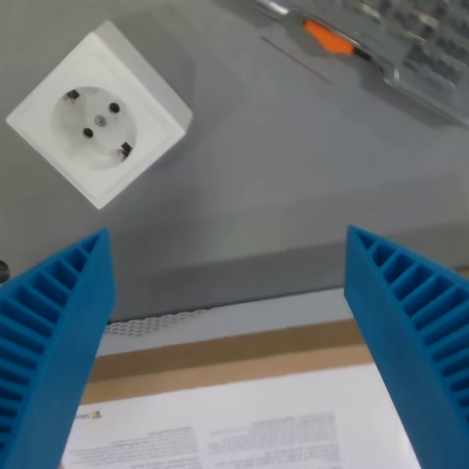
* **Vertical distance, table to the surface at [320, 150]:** 0.0 inches
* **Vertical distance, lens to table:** 12.8 inches
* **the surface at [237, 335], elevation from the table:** 1.4 inches
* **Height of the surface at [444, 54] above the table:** 0.7 inches
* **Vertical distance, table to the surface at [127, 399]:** 2.4 inches
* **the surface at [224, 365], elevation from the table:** 2.4 inches
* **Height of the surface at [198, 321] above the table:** 0.6 inches
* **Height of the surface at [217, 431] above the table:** 2.5 inches
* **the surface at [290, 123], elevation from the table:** 0.0 inches
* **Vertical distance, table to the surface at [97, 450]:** 2.4 inches
